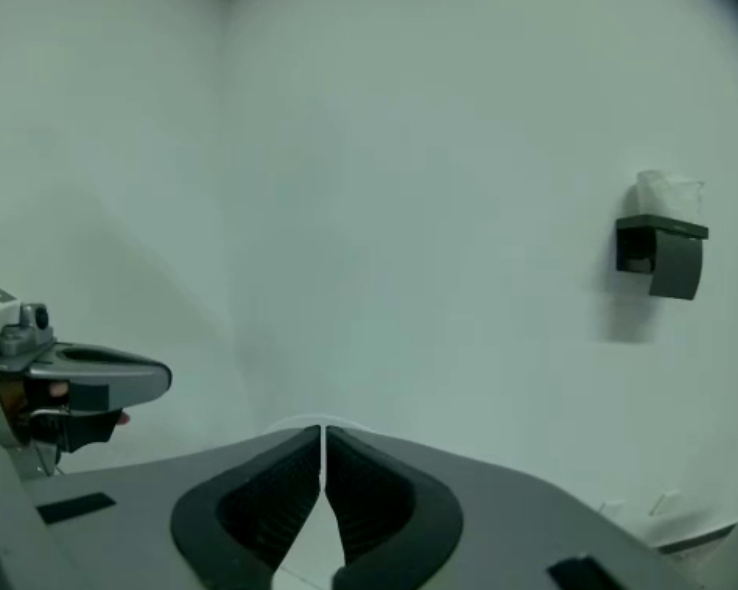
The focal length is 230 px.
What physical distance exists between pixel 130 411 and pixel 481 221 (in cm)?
94.1

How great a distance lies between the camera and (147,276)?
448mm

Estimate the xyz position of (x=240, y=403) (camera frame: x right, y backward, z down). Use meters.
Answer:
(-0.465, -0.728, 0.403)

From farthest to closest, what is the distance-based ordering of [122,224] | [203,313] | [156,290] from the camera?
[203,313]
[156,290]
[122,224]

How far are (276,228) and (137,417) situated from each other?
65.5 centimetres

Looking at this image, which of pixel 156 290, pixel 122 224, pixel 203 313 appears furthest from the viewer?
pixel 203 313

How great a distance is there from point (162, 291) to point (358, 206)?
56.6 cm

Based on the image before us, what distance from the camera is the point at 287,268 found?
0.625m

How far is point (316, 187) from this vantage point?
0.561 metres

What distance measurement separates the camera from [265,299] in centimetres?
66.7

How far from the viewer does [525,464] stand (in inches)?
18.71

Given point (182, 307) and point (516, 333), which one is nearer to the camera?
point (516, 333)

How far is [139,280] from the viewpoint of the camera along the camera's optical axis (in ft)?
1.404

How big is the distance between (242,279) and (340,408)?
510mm

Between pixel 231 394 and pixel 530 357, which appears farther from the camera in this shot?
pixel 231 394

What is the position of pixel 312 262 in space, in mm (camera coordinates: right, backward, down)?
(-145, -596, -87)

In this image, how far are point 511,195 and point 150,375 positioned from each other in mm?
593

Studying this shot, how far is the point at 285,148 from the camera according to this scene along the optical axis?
1.873 feet

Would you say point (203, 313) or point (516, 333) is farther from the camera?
point (203, 313)

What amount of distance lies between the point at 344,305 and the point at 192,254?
486 mm

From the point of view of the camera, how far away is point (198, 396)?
571mm

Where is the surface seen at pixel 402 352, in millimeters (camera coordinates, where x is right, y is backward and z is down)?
(81, -551, 135)

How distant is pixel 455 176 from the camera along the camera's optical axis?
18.22 inches
